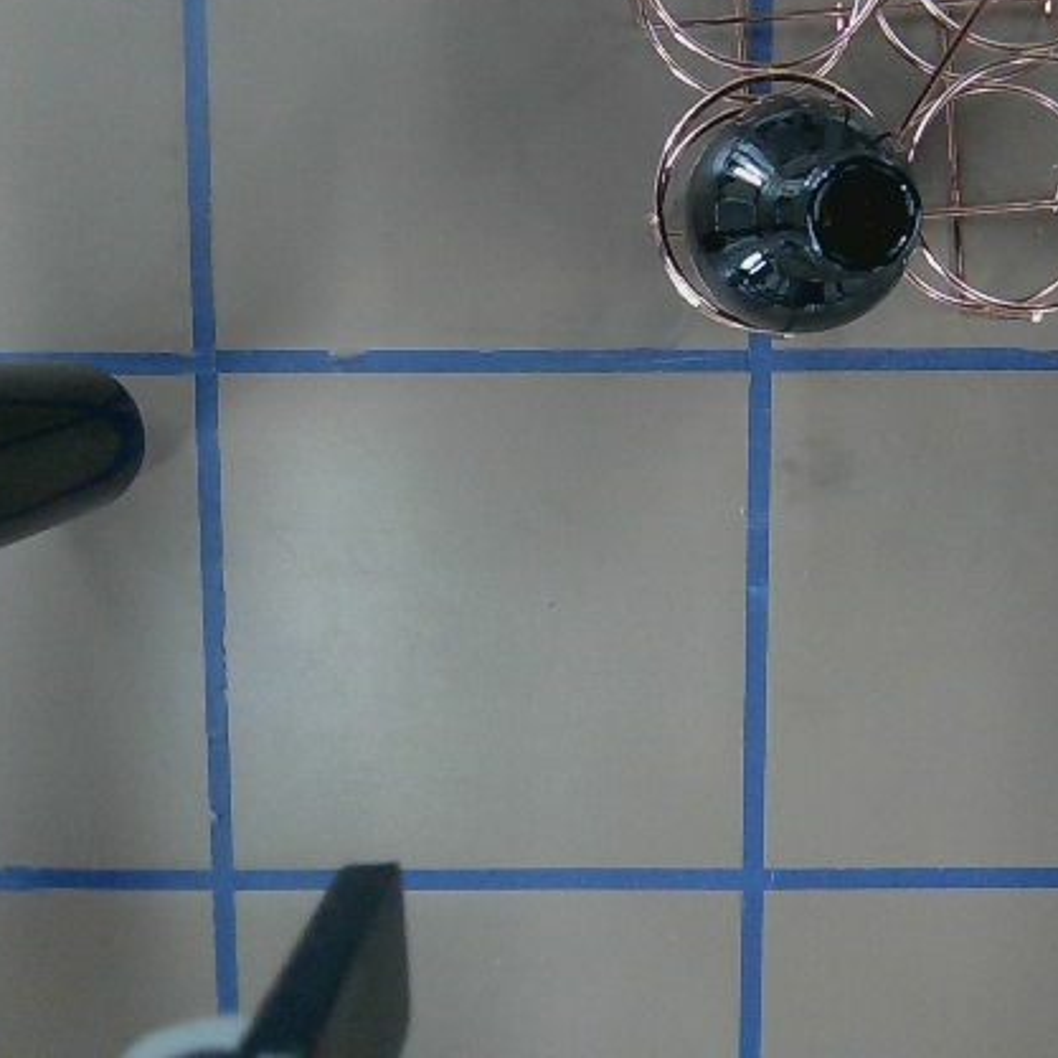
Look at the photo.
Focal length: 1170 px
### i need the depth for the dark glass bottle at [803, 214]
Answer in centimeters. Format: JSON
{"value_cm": 26.5}

